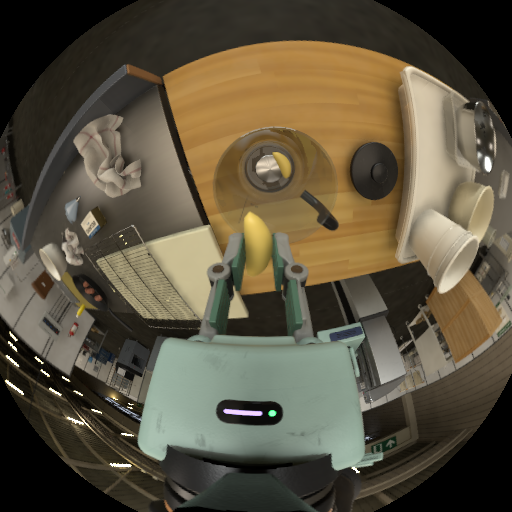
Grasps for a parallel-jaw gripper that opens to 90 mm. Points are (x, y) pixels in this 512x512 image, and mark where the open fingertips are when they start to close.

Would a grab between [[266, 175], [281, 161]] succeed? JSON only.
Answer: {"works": false, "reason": "too_narrow"}

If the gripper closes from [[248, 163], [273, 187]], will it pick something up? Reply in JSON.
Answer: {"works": false, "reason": "slips"}

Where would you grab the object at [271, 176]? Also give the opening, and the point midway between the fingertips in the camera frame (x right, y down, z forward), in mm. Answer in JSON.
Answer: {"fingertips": [[252, 176], [291, 159]], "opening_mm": 90, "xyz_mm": [34, -186, 323]}

